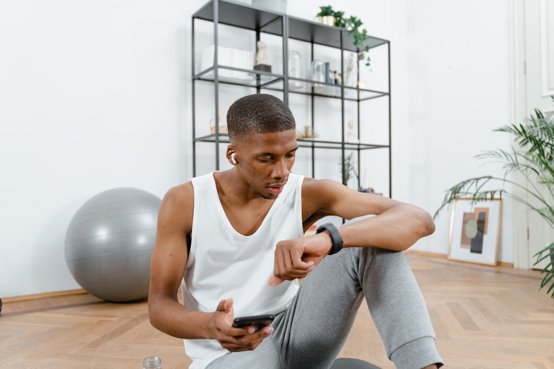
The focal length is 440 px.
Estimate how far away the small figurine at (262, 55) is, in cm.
352.3
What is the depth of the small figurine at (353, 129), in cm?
416.4
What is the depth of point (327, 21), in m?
3.84
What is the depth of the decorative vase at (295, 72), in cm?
380.5
